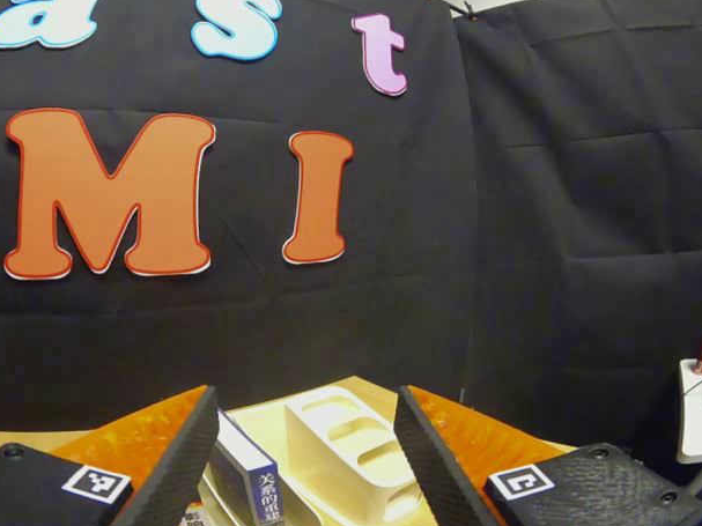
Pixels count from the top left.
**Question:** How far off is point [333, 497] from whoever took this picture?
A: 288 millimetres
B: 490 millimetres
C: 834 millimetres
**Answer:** B

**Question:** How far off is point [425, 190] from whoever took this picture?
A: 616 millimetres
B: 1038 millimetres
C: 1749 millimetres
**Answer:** B

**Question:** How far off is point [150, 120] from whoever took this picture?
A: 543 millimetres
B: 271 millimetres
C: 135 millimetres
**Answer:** A

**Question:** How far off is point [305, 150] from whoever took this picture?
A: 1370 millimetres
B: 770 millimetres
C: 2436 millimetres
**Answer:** B

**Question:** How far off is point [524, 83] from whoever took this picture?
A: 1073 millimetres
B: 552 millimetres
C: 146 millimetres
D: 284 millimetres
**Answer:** A

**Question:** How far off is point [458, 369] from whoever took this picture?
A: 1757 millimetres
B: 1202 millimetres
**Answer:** B

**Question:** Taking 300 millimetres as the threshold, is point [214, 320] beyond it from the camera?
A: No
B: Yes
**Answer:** B

